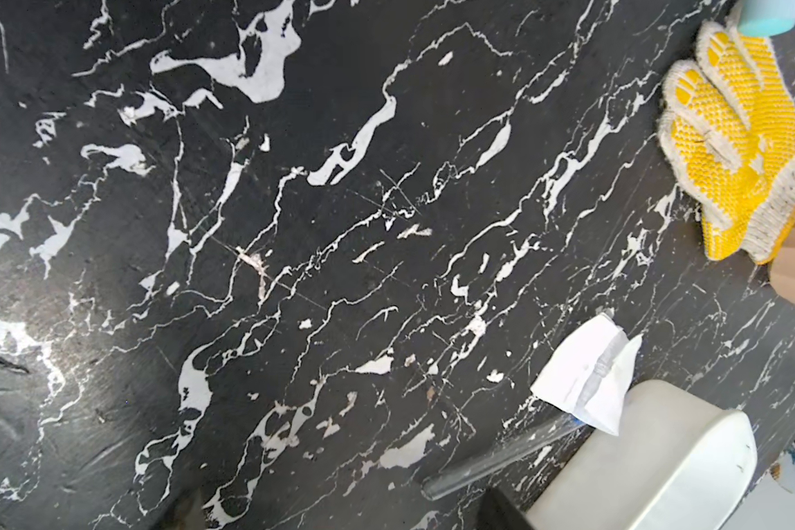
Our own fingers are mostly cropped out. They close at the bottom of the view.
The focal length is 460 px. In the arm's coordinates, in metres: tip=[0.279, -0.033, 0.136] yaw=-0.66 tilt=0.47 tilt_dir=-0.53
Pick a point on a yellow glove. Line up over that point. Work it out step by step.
Yellow glove: pixel (729, 129)
Where the gripper would land: (210, 268)
Offset right in the image ≈ 0.323 m
Offset up in the image ≈ 0.032 m
Image right, in the arm's axes = (cos(yaw), sin(yaw)) = (cos(-0.66), sin(-0.66)) = (0.790, -0.613)
Image up, in the arm's axes = (-sin(yaw), cos(yaw)) = (0.613, 0.790)
Move = offset right × image right + offset up × image up = 0.323 × (0.790, -0.613) + 0.032 × (0.613, 0.790) = (0.275, -0.173) m
New position = tip + move = (0.279, -0.033) + (0.275, -0.173) = (0.554, -0.206) m
Length of the move = √(0.275² + (-0.173)²) = 0.325 m
Lined up before the move (within 0.02 m)? 0.325 ≥ 0.02, so no
